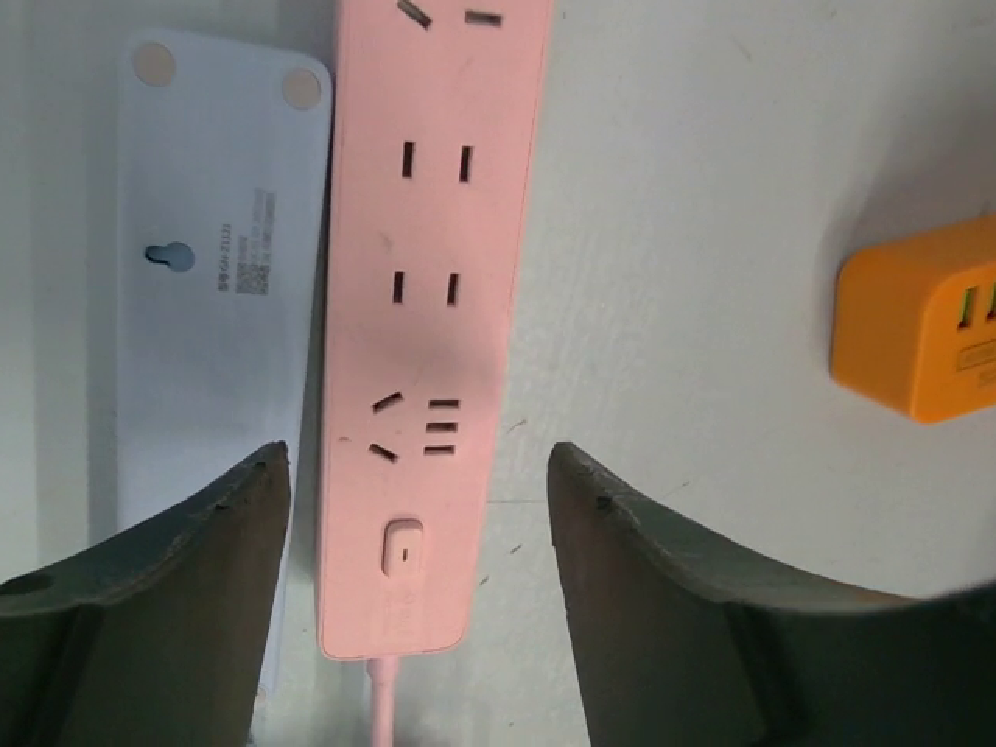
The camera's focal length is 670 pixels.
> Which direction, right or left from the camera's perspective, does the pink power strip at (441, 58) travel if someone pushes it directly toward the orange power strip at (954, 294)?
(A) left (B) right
B
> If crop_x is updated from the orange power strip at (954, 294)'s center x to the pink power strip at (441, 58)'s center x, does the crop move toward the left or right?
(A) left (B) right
A
